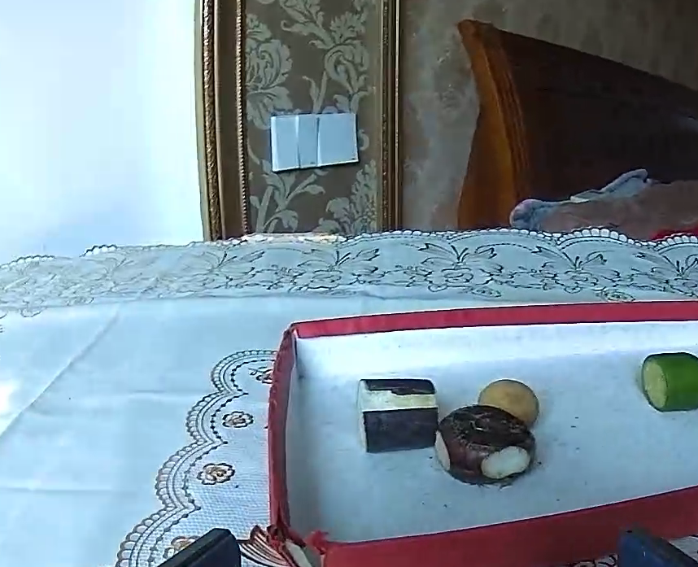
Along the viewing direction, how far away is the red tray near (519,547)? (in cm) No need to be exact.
I'd estimate 19 cm.
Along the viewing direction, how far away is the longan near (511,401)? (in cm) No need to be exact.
I'd estimate 28 cm.
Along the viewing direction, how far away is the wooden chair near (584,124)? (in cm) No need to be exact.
I'd estimate 149 cm.
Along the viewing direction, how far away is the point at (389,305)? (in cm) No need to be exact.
I'd estimate 47 cm.
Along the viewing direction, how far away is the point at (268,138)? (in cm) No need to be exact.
I'd estimate 96 cm.
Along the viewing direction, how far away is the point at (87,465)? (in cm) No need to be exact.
I'd estimate 28 cm.
